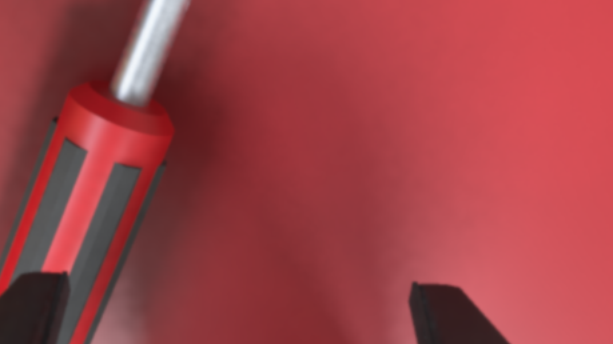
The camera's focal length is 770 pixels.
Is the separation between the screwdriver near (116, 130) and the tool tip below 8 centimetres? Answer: Yes.
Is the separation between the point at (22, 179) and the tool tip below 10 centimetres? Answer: Yes.
